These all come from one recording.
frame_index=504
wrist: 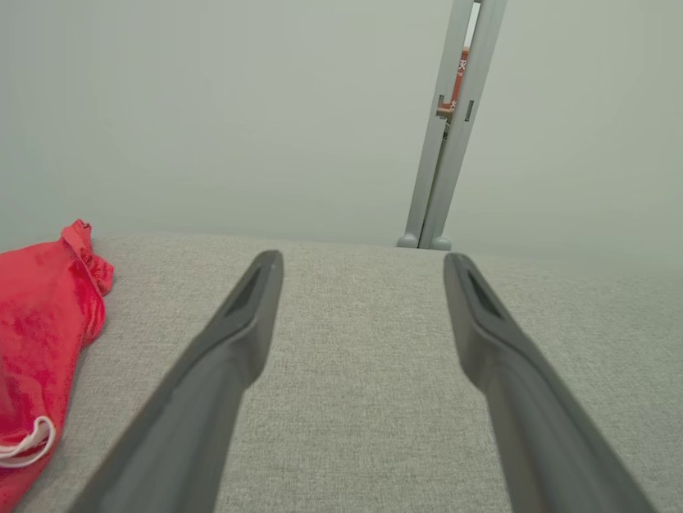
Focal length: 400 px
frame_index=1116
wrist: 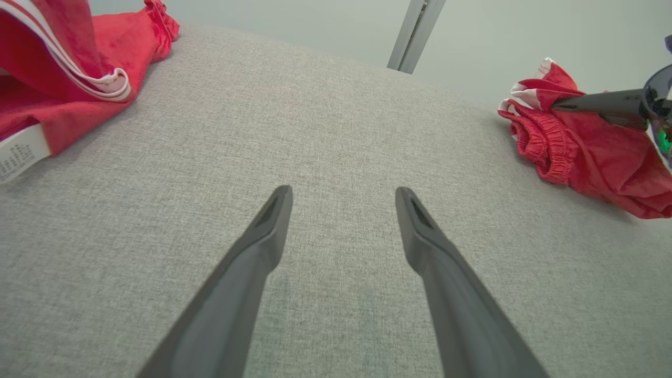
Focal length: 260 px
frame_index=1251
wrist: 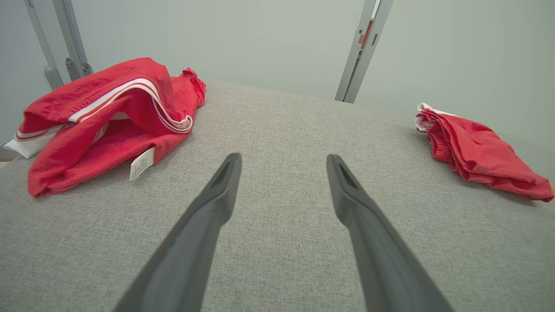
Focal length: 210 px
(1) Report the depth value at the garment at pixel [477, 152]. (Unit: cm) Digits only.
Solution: 29.6
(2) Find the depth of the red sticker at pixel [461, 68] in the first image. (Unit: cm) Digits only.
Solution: 64.1
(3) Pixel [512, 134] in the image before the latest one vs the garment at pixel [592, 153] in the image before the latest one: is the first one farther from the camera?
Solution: Yes.
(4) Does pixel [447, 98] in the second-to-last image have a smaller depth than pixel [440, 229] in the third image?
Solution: No.
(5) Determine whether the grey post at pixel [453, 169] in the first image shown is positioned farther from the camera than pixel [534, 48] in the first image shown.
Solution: Yes.
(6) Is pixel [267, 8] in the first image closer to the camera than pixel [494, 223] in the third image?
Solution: No.
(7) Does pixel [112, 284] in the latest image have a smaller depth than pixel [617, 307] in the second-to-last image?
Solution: Yes.
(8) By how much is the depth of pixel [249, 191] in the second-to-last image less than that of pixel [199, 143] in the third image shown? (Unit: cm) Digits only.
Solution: 10.7
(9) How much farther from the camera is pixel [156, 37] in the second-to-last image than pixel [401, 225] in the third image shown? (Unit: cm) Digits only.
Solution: 3.6
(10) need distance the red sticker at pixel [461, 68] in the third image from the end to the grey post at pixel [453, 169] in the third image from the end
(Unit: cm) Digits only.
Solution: 17.1
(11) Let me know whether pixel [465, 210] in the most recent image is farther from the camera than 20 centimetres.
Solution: Yes.
